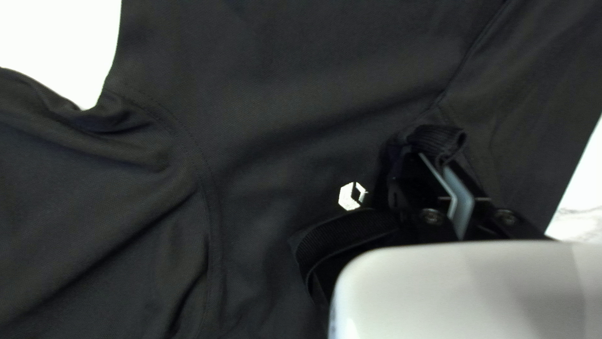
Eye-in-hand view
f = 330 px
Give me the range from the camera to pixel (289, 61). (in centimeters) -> 18.6cm
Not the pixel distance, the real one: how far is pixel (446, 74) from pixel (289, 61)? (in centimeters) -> 10.3cm
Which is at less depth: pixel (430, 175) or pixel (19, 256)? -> pixel (430, 175)
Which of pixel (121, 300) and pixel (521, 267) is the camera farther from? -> pixel (121, 300)
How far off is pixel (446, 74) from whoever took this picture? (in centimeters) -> 21.2cm
